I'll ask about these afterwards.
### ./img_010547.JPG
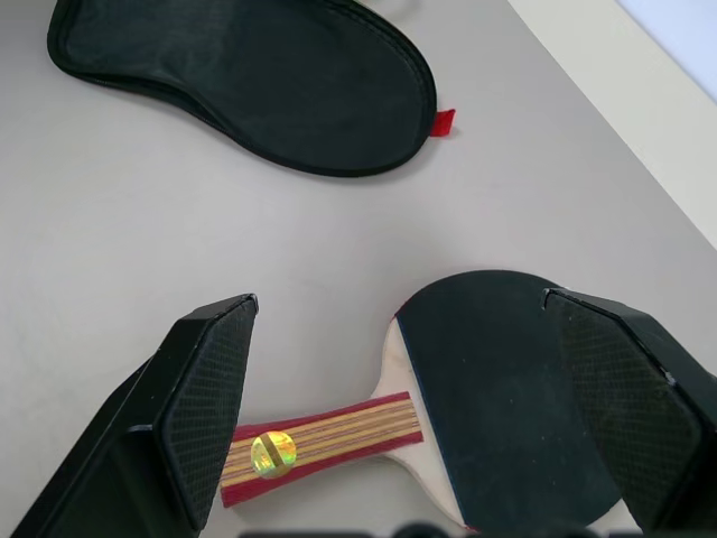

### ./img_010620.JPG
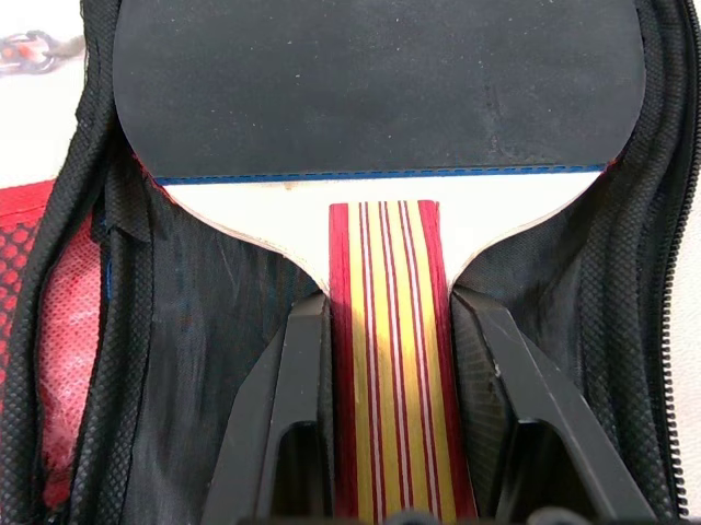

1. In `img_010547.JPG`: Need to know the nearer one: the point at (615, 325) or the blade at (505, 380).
point at (615, 325)
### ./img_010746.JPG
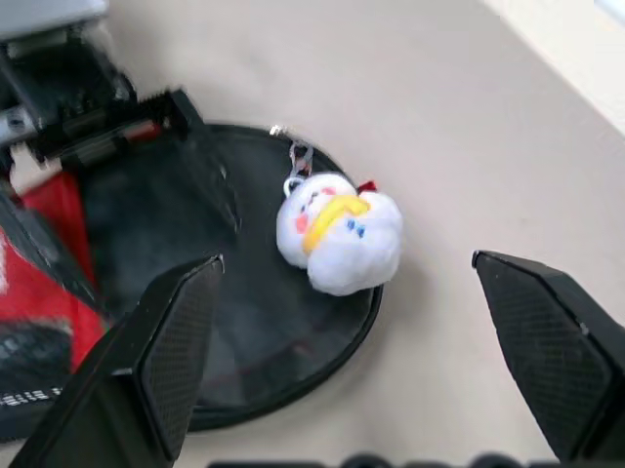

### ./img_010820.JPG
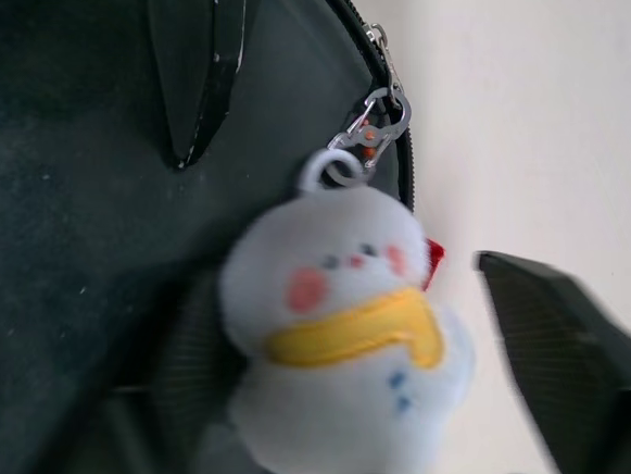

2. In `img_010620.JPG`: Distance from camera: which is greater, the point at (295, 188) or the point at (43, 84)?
point at (43, 84)
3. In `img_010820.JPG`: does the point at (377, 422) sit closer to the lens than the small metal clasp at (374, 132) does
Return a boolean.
True
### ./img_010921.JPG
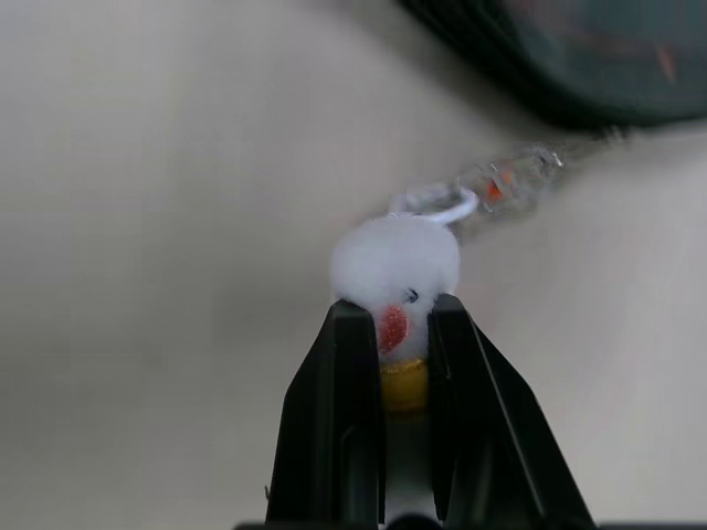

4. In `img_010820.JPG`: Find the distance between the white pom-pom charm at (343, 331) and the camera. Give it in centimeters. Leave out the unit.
8.5
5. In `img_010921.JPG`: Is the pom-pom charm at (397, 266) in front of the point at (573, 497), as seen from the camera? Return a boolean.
False
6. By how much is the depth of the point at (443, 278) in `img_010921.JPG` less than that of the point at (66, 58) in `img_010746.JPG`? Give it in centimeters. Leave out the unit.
9.0
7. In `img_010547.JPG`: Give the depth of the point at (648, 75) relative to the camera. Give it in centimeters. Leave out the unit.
44.1
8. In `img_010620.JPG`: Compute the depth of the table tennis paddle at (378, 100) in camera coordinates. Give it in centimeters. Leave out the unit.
11.0
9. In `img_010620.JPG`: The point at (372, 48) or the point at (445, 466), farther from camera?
point at (372, 48)
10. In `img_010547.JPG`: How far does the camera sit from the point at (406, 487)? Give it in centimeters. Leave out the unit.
21.8
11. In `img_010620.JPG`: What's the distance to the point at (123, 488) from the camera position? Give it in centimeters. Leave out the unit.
9.6
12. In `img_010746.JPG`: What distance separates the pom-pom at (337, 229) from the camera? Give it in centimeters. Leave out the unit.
17.9
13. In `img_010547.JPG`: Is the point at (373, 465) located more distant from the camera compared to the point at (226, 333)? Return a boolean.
True
